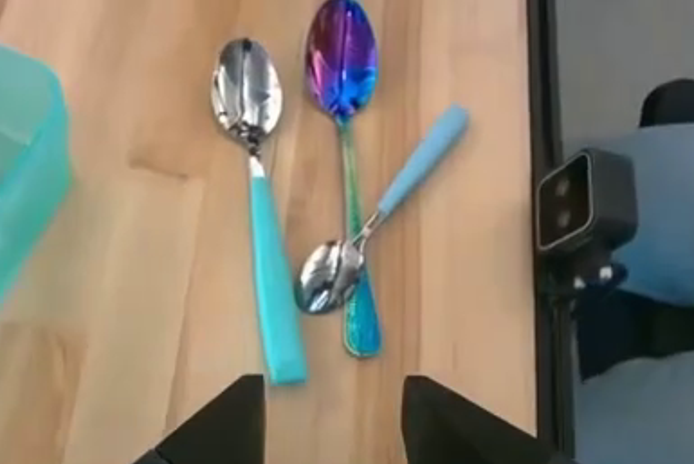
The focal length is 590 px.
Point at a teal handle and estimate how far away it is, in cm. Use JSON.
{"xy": [283, 347], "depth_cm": 28.4}
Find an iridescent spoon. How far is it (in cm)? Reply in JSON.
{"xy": [339, 42], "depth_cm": 32.5}
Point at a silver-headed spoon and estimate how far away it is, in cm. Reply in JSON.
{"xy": [336, 264], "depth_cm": 30.5}
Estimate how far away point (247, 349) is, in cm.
29.2
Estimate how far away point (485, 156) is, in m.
0.342
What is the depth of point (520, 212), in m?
0.334
